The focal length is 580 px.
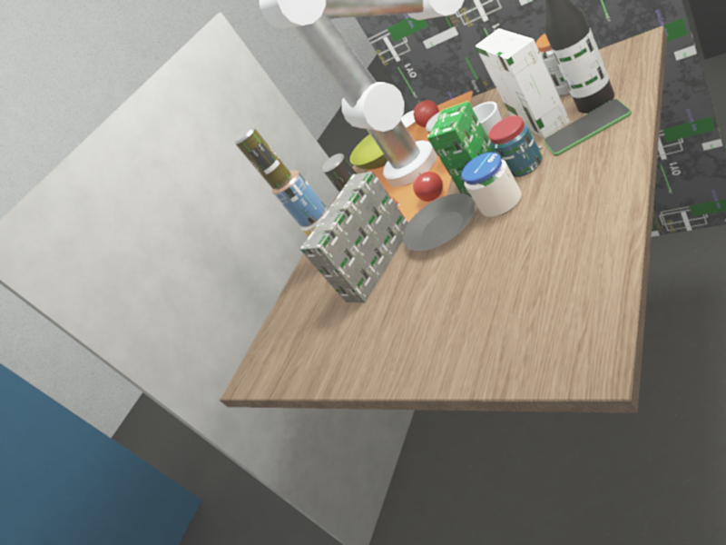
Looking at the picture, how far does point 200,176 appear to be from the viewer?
1.510 metres

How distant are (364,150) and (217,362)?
27.80 inches

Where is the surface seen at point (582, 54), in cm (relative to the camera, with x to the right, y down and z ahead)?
(41.9, -41.6, 110.0)

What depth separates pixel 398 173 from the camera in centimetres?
139.4

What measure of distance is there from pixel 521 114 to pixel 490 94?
27.6 cm

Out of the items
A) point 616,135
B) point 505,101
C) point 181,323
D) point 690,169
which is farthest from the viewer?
point 690,169

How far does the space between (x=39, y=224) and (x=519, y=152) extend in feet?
3.221

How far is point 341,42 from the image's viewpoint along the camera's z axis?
123.7 cm

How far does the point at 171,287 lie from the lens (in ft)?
4.596

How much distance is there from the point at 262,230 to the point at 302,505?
787mm

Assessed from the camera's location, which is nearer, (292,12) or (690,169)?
(292,12)

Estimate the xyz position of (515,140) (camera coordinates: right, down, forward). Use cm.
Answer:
(29.2, -25.3, 110.3)

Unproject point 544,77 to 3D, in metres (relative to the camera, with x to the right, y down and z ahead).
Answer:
(0.358, -0.385, 1.137)

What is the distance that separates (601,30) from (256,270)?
115.7cm

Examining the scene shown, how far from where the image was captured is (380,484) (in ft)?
6.212

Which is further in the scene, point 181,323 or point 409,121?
point 409,121

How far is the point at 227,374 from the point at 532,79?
3.299 feet

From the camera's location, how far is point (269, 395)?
1.125 m

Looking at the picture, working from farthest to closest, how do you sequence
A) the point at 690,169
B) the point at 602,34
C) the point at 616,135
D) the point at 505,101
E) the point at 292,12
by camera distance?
the point at 690,169 → the point at 602,34 → the point at 505,101 → the point at 292,12 → the point at 616,135

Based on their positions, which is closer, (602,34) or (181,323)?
(181,323)

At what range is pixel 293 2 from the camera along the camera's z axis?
1.146 m

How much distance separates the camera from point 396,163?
139.9cm

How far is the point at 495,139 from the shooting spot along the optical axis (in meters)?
1.115
